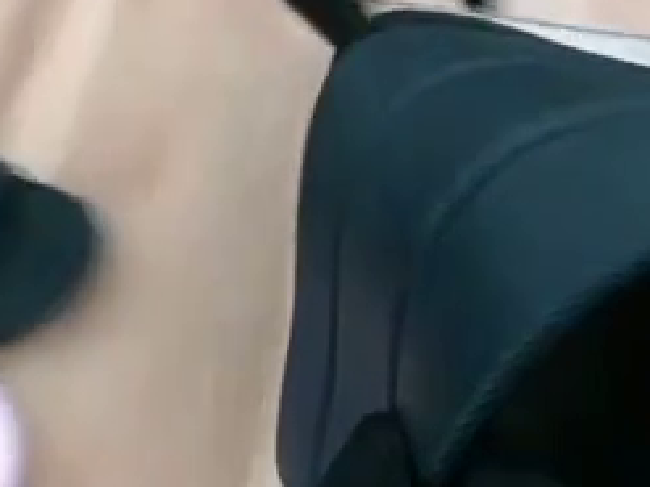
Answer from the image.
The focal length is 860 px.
How far does the camera sit from the surface at column 325, row 1, in m? -> about 0.260 m
I want to know how far the surface at column 122, row 398 is from the camera. Answer in m. -> about 0.414 m
please estimate depth for the surface at column 188, row 217
Answer in m. -> about 0.468 m
When you look at this photo, can you tell me which of the two, the surface at column 501, row 93 or the surface at column 185, row 159, is positioned farther away from the camera that took it? -> the surface at column 185, row 159
Find the distance between the surface at column 475, row 314 and the camera. Answer in m. -> about 0.094 m
Give me the range from the camera to the surface at column 364, row 388. Answer in m. -> about 0.117 m
